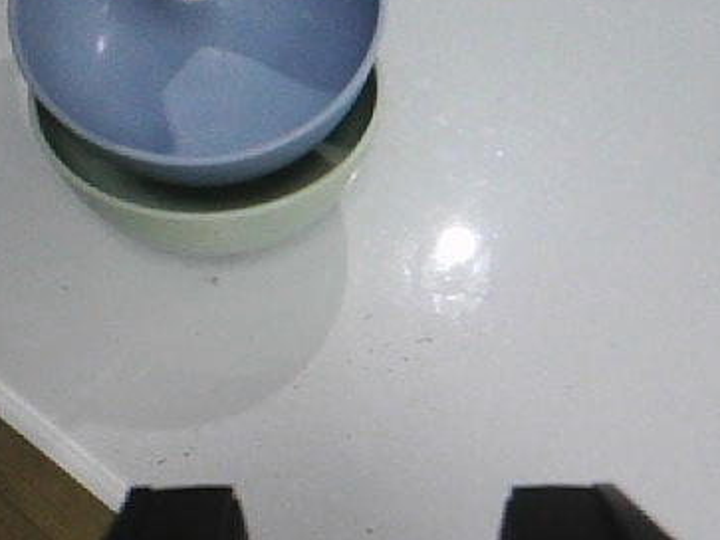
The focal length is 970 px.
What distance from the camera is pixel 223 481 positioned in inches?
14.17

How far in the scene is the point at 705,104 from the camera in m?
0.466

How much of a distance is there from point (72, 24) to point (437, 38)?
0.177m

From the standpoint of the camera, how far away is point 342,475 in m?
0.364

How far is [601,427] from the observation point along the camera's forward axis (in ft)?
1.245

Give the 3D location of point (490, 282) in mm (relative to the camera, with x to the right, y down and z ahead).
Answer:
(55, 5, 410)

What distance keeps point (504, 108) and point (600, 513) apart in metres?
0.372

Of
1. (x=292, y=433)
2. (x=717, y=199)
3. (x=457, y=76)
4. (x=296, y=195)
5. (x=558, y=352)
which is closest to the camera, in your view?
(x=296, y=195)

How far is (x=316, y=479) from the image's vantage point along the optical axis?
1.189 ft

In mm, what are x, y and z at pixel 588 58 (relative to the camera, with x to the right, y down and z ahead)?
(110, -102, 476)

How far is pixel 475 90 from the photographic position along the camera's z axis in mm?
462

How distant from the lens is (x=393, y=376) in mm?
385

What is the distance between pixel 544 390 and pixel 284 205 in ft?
0.419

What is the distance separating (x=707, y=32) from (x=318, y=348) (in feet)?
0.850

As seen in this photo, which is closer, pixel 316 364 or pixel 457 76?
pixel 316 364

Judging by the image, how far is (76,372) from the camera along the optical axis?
14.90 inches

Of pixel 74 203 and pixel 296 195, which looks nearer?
pixel 296 195

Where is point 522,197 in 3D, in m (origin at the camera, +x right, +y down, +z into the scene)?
(0.072, -0.032, 0.432)

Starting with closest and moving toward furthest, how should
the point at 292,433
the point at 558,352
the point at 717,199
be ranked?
1. the point at 292,433
2. the point at 558,352
3. the point at 717,199

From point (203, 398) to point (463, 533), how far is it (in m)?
0.111

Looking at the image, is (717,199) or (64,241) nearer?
(64,241)

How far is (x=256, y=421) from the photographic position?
1.221ft

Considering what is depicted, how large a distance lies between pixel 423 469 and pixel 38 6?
223 mm
